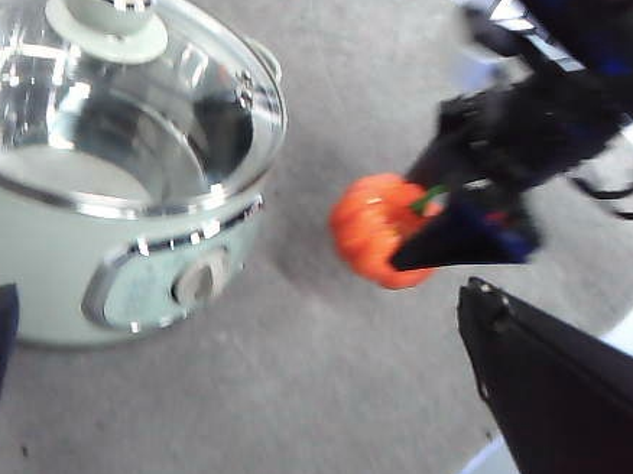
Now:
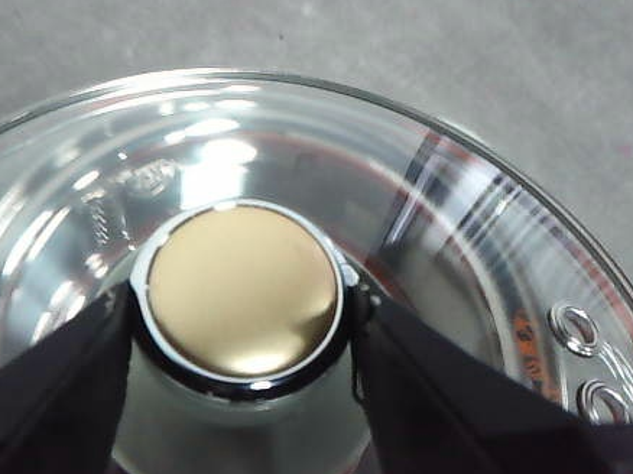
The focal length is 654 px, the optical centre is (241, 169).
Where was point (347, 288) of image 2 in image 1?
moved
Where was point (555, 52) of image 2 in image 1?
[352, 97]
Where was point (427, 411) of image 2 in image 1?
on the gripper
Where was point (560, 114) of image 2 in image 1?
[345, 129]
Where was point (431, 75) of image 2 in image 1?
hidden
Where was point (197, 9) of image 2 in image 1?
out of view
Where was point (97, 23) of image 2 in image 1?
out of view
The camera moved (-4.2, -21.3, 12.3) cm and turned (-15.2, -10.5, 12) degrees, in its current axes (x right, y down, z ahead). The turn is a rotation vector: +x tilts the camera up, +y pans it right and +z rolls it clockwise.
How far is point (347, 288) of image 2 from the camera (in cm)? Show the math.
In image 1: it moved, so can't triangulate
Depth by eye ~ 12.7 cm
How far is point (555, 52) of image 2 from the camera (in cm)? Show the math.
In image 1: (352, 97)
Lens distortion: small
Corrected for the turn = (352, 97) rotated by (15.2, 10.5, -12) degrees = (454, -135)
Disparity in y = -135 - 52 = -187 px
Pixels from centre = -135 - 169 = -304 px
Depth = (focal length * move down - pixels from centre * move ahead) / disparity = (654 * (-21.3) - (-304) * 12.3) / (-187) = (-13930.2 - (-3739.2)) / (-187) = -10191 / (-187) = 54.5 cm
